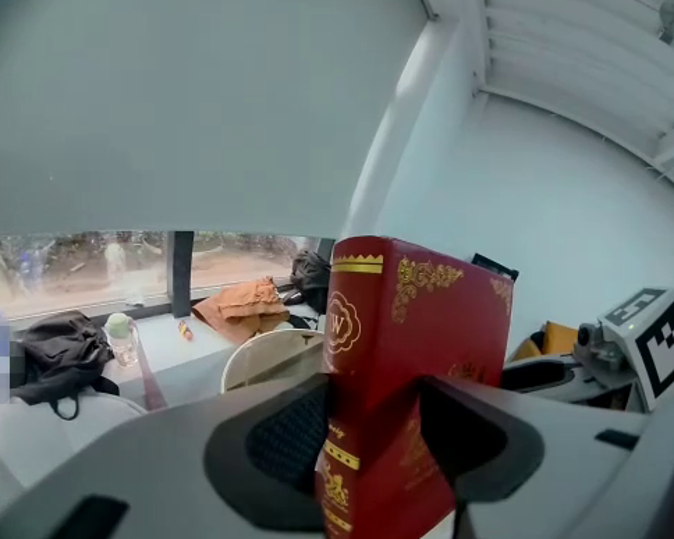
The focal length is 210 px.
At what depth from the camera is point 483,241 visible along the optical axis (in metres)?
1.702

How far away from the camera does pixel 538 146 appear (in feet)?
4.248

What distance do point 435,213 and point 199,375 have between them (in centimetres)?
219.1

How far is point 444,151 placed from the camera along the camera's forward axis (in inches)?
64.69

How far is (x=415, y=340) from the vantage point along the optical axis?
0.296 feet

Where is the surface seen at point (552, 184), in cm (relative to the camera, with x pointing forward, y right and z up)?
(126.5, 195.9, 84.2)

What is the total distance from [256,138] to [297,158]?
215mm

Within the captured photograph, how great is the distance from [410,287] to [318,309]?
1133 millimetres

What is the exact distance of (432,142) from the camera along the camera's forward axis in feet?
4.483

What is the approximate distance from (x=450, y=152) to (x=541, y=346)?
2116mm

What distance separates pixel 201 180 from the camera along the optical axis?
65.2cm

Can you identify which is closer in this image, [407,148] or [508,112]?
[407,148]

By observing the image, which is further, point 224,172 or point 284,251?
point 284,251

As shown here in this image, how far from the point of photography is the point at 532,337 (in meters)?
1.424

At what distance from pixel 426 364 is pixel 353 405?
0.041 metres

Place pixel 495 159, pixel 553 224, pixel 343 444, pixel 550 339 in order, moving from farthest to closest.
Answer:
pixel 495 159 > pixel 553 224 > pixel 550 339 > pixel 343 444

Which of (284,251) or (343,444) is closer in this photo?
(343,444)

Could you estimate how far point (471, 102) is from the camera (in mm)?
1608

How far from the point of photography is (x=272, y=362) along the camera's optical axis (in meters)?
0.909

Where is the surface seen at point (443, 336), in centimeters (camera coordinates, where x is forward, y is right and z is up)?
(9.5, 5.4, -3.5)

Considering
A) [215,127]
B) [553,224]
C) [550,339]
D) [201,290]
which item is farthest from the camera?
[553,224]

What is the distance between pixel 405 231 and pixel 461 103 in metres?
1.378

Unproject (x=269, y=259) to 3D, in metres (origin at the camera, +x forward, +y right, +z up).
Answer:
(1.425, -0.457, 0.066)
